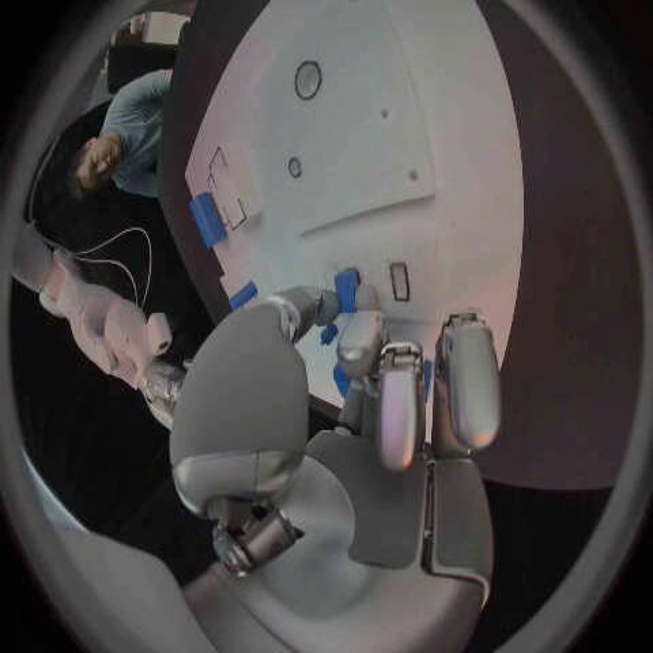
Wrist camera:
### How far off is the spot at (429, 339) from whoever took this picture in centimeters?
13.6 cm

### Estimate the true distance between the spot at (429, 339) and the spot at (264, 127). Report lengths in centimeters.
19.2 cm

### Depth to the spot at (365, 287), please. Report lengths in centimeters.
12.9 cm

